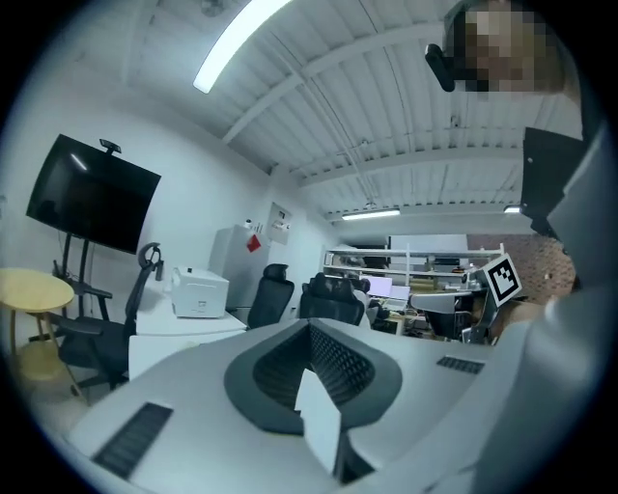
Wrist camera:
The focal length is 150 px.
The white box at (x=200, y=293) sits 0.9 m from the camera.
Pixel (x=345, y=309) lies at roughly 1.4 m from the camera.
Pixel (x=356, y=141) has a depth from the camera of 2.4 m.
Pixel (x=254, y=307) has a depth from the camera of 1.8 m.
